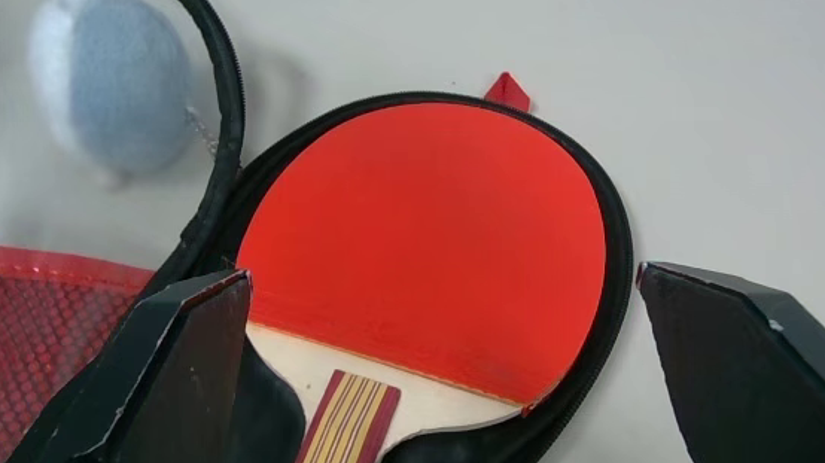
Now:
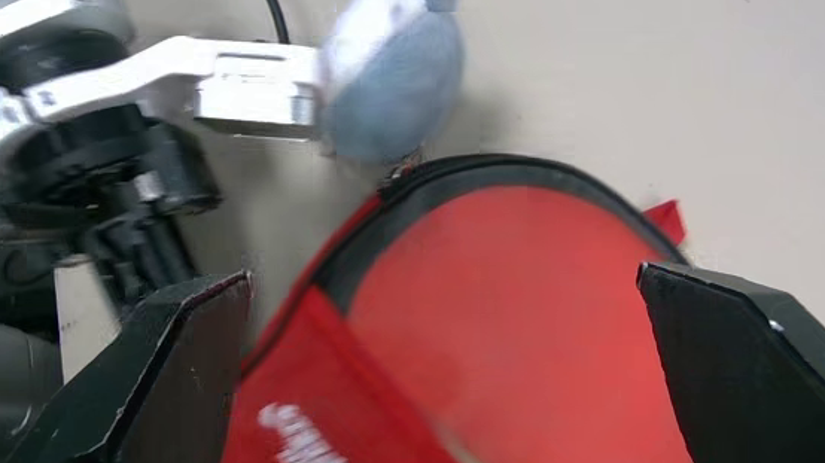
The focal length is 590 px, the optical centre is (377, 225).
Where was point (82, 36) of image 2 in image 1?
out of view
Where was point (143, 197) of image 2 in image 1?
out of view
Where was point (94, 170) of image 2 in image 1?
out of view
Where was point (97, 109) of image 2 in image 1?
out of view
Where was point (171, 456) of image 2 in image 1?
on the gripper
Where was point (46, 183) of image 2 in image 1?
out of view
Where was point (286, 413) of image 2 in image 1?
hidden
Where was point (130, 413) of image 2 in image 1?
on the gripper
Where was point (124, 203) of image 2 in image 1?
out of view
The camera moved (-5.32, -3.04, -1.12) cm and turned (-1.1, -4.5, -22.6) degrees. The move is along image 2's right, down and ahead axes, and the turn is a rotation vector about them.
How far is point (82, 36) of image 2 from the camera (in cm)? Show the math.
Match in image 1: out of view, so can't triangulate
Depth by eye ≈ 19.4 cm
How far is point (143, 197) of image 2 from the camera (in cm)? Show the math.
Match in image 1: out of view, so can't triangulate
Depth by eye ≈ 18.8 cm
